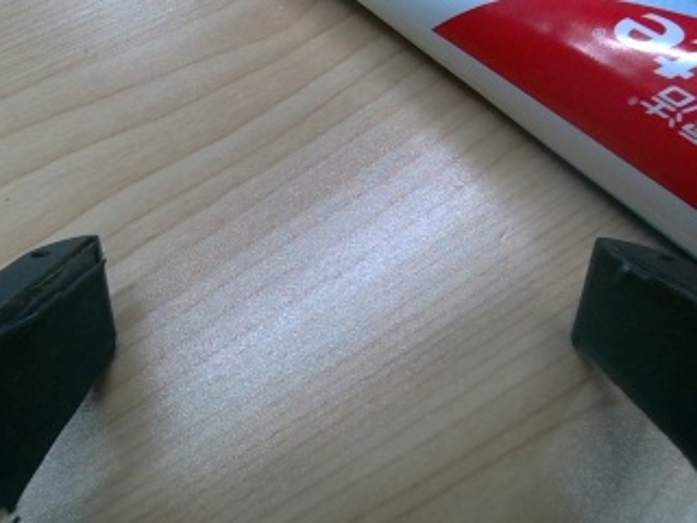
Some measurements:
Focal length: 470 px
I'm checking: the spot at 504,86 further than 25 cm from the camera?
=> Nope.
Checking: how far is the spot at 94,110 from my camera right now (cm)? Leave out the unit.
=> 11.3
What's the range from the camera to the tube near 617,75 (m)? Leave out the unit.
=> 0.095
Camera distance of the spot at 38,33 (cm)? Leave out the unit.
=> 12.1
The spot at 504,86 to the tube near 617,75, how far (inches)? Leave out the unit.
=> 0.9
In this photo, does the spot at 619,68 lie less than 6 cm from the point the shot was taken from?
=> Nope.
